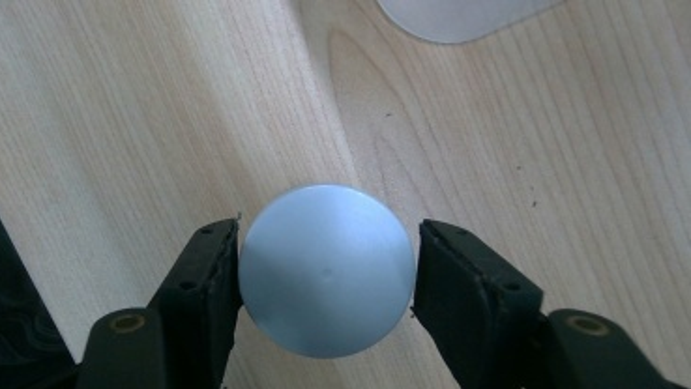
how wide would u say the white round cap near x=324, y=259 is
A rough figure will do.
4 centimetres

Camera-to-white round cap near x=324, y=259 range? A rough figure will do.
8 centimetres

